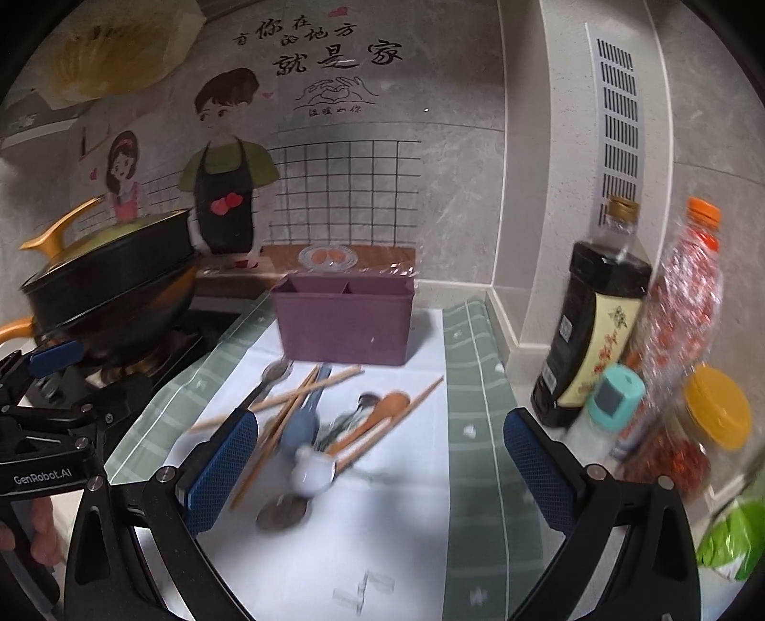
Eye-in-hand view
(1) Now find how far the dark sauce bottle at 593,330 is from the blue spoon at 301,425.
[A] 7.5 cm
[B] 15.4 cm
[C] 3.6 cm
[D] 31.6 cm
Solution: [D] 31.6 cm
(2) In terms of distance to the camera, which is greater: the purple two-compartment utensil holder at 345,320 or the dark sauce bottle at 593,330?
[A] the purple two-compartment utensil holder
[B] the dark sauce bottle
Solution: [A] the purple two-compartment utensil holder
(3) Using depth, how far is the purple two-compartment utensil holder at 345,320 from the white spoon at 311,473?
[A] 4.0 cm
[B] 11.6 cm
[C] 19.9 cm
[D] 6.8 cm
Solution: [C] 19.9 cm
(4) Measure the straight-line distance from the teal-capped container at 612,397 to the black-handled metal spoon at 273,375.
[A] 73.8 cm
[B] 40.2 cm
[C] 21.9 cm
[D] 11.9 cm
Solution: [B] 40.2 cm
